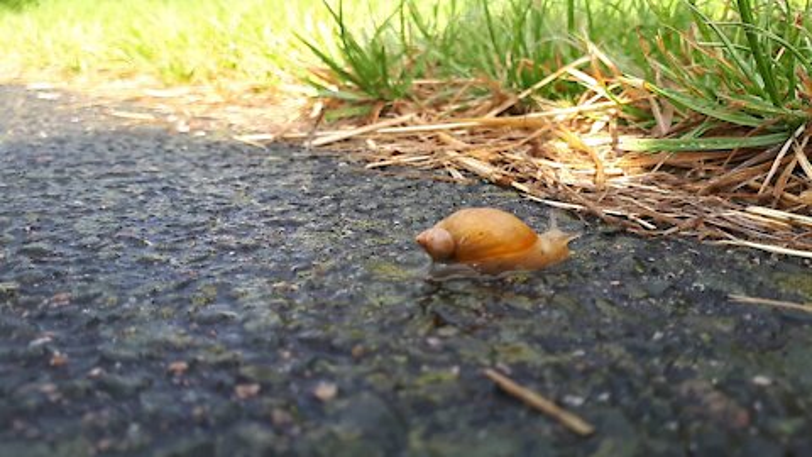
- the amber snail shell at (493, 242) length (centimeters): 2
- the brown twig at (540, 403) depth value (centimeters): 12
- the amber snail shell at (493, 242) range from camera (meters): 0.15
